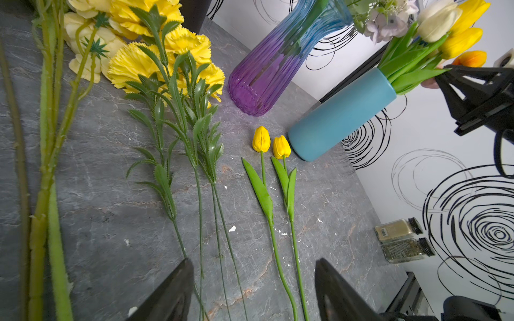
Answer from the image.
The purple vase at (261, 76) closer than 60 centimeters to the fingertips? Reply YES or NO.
YES

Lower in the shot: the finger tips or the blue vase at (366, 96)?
the finger tips

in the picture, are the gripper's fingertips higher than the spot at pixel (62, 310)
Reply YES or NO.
YES

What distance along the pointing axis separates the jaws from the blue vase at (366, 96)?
29.2 centimeters

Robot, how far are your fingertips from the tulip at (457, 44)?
42.0 centimeters

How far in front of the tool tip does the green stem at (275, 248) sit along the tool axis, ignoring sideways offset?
11.3 centimeters

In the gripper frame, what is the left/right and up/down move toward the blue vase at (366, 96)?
21.0 centimeters to the right, then 3.9 centimeters up

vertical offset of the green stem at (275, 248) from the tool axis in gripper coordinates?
12.8 centimeters down

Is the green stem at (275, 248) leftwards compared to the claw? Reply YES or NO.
NO

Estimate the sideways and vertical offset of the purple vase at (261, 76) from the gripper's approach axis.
1.1 centimeters to the right, then 7.1 centimeters up

